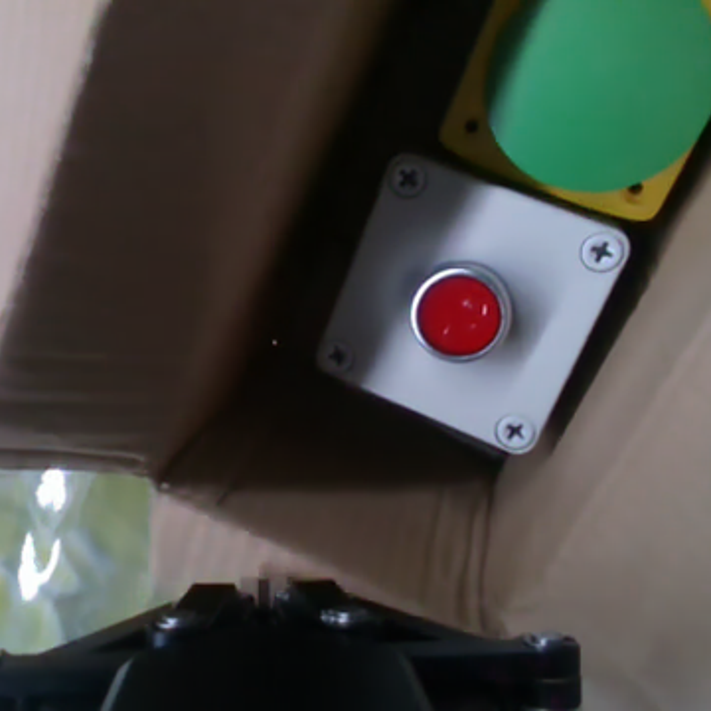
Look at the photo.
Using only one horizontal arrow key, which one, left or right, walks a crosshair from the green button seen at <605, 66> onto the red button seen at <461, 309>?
left
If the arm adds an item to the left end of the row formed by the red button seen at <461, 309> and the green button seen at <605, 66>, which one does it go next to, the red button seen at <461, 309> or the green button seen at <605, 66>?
the red button
